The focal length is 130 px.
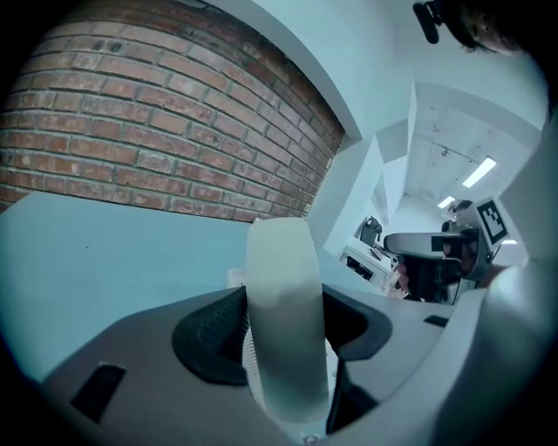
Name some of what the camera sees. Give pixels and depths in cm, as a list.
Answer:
- handset (281, 297): 7.4 cm

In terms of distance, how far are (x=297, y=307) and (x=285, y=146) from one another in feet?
1.882

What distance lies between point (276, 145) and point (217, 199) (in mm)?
313

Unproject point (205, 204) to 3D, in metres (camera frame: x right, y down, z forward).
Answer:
(-0.264, -0.061, 0.421)

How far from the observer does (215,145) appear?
14.00 inches

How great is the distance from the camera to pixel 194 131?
299mm

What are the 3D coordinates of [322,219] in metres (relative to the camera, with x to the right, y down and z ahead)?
(0.242, -0.011, 0.751)

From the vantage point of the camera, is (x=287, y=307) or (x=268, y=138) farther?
(x=268, y=138)

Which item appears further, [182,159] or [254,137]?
[254,137]

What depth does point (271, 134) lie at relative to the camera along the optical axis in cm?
45.0

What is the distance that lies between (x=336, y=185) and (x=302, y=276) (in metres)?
0.747

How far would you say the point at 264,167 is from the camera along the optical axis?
1.645 feet

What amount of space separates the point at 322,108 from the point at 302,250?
29.15 inches

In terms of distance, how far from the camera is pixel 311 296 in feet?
0.246

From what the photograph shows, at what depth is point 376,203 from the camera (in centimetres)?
192.4

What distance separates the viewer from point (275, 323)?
7.0cm

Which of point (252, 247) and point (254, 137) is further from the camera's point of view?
point (254, 137)

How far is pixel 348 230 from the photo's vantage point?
2.856ft
